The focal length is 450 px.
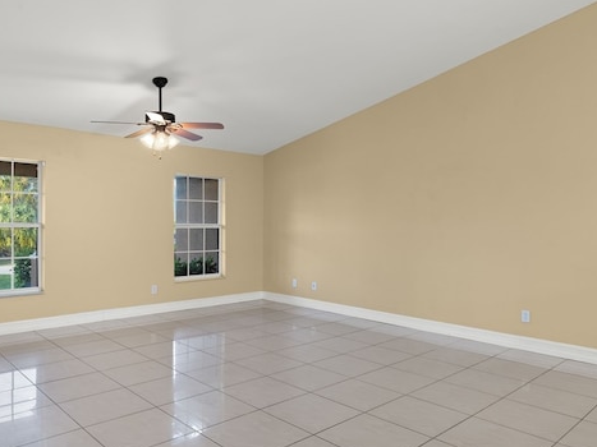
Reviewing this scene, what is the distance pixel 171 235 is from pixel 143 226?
1.45ft

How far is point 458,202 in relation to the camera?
5198mm

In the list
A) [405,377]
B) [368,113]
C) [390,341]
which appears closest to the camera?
[405,377]

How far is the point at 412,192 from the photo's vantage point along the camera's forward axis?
560cm

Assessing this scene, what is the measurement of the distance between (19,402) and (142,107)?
3301mm

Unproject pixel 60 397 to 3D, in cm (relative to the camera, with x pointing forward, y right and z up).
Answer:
(317, -173, -127)

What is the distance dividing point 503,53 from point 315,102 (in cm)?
212

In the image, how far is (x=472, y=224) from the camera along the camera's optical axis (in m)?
5.09

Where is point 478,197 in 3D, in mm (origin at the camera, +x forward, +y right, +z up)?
(5035, 1965, 286)

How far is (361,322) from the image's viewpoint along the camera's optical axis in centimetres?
586

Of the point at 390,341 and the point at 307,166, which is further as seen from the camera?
the point at 307,166

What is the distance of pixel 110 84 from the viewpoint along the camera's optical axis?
439cm

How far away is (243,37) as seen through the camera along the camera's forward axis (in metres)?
3.96

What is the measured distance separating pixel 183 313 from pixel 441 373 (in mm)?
3668

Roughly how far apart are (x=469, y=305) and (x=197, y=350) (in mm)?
2997

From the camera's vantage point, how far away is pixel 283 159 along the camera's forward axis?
722cm

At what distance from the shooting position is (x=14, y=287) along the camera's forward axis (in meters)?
5.21

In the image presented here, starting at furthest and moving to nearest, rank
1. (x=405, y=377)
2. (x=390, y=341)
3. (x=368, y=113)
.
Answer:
(x=368, y=113) → (x=390, y=341) → (x=405, y=377)

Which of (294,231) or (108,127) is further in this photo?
(294,231)

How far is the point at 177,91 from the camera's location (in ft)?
15.7

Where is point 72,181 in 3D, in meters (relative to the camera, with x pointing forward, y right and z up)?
(5.39, -2.80, 0.51)

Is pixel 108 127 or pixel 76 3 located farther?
pixel 108 127

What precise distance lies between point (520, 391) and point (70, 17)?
441cm
